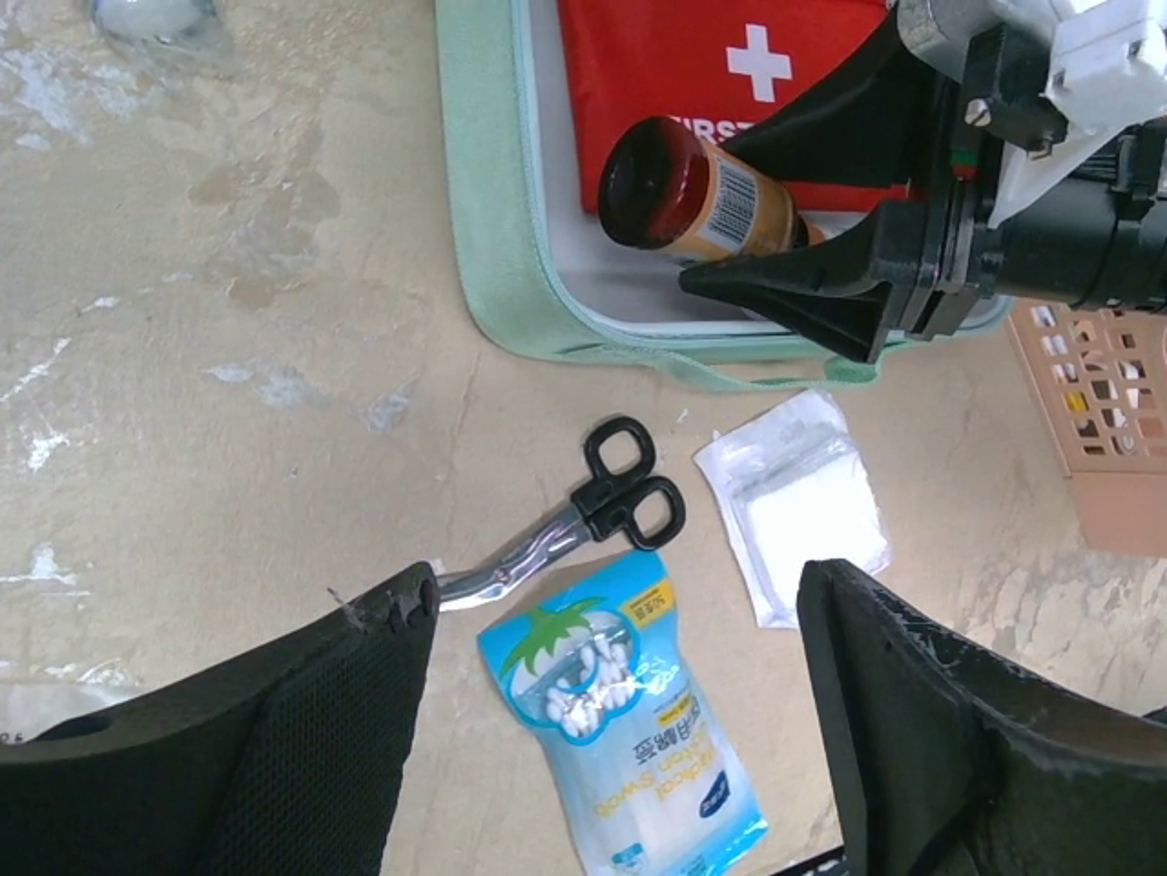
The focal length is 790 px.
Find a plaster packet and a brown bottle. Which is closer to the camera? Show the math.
Plaster packet: at (784, 469), depth ≈ 40.2 cm
Brown bottle: at (693, 205), depth ≈ 25.9 cm
Comparison: 25.9 < 40.2
Closer to the camera: brown bottle
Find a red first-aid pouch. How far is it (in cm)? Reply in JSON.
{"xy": [704, 62], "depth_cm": 35.3}
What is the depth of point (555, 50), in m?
0.329
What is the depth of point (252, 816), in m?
0.081
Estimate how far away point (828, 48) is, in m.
0.389
